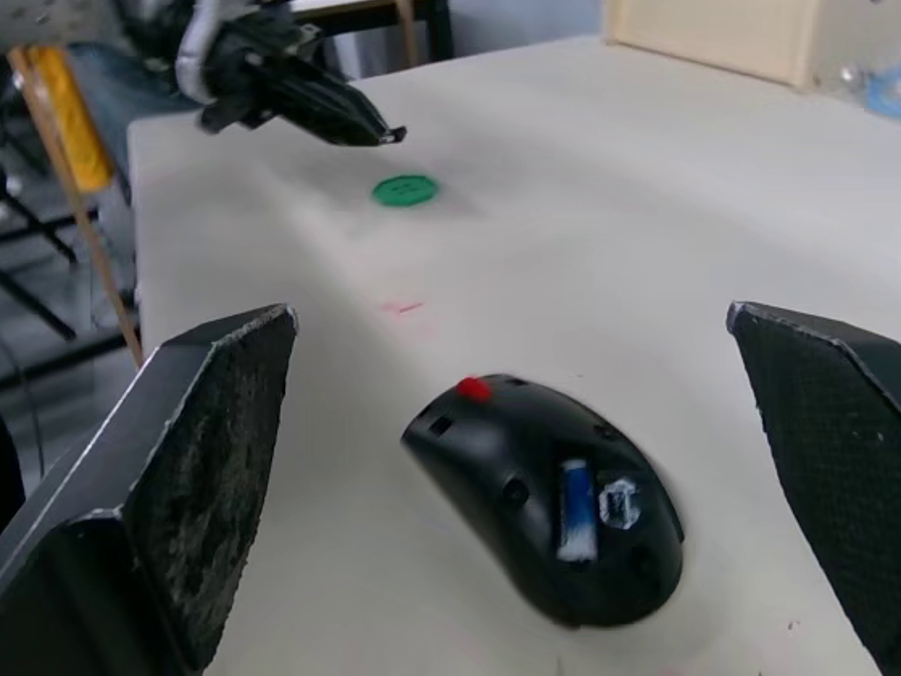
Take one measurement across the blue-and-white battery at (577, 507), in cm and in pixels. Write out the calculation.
Actual size ≈ 3.1 cm
Edge pixels: (577, 459), (577, 562)
Size in pixels = 562 - 459 = 103 px
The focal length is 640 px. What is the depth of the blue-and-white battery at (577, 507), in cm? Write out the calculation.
Depth = focal length · actual size / size in pixels = 640 · 3.1 / 103 = 19.3 cm
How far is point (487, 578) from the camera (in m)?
0.20
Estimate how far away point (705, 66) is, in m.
0.73
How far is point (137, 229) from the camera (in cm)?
45.5
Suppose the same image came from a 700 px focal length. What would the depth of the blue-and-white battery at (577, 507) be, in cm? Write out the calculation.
Depth = focal length · actual size / size in pixels = 700 · 3.1 / 103 = 21.1 cm
